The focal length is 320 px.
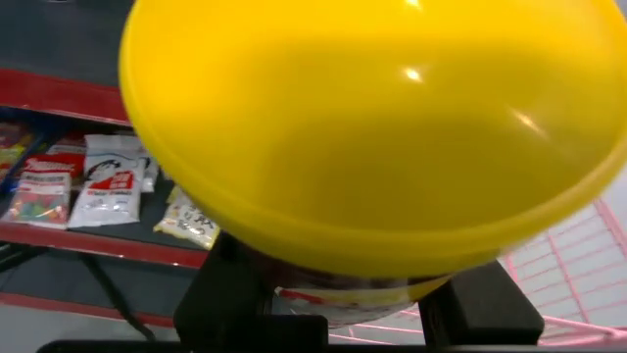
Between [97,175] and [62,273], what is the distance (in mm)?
529

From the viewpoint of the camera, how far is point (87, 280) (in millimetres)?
1002

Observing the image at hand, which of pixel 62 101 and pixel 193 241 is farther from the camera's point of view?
pixel 193 241

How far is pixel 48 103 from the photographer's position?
35.3 cm

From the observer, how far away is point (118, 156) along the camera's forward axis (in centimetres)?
73.7

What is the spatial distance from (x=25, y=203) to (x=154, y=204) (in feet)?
0.833

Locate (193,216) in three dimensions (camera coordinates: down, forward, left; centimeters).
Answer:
(8.8, 69.5, 25.5)

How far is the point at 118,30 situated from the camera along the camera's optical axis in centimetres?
41.1

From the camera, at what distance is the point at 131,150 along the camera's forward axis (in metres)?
0.751

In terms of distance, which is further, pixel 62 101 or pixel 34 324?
pixel 34 324

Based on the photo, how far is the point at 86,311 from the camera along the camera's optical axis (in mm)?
981

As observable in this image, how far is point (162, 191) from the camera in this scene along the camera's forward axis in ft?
2.453

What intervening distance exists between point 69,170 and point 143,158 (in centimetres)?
15.2

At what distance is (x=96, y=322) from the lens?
101.4cm

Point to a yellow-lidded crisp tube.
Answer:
(372,127)

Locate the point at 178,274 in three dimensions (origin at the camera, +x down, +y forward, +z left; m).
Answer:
(0.319, 1.038, 0.429)

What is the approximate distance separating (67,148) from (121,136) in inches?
5.14

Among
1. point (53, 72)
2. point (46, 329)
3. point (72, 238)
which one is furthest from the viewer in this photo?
point (46, 329)
